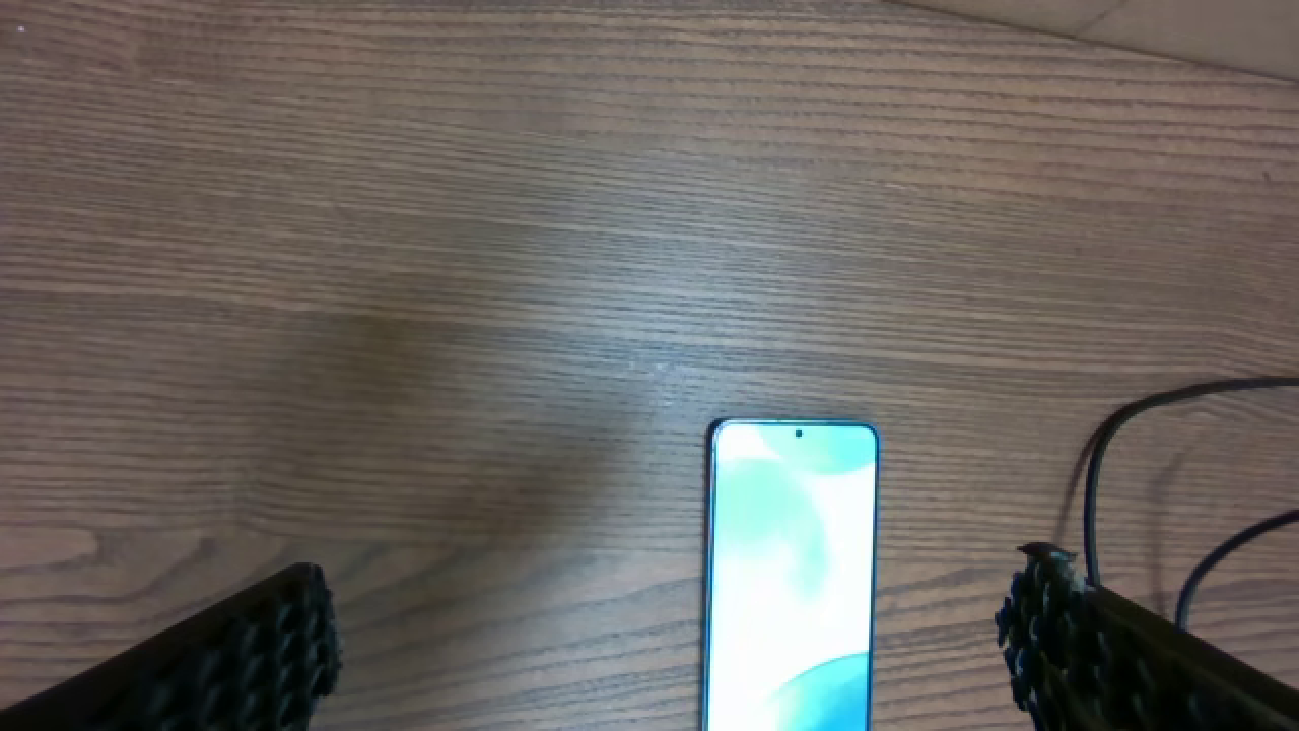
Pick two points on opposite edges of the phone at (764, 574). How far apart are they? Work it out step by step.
Real size: about 7.5 cm
Opposite edges: (706, 573), (873, 578)
Apparent size = sqrt((873 - 706)^2 + (578 - 573)^2) = 167 px
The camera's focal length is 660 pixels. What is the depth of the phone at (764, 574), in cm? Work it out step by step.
Distance from the camera = focal length * real size / apparent size = 660 * 7.5 / 167 = 29.6 cm
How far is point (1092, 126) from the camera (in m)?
0.31
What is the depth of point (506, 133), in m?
0.27
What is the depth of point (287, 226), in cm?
25.4
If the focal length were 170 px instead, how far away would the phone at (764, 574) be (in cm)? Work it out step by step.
Distance from the camera = focal length * real size / apparent size = 170 * 7.5 / 167 = 7.6 cm
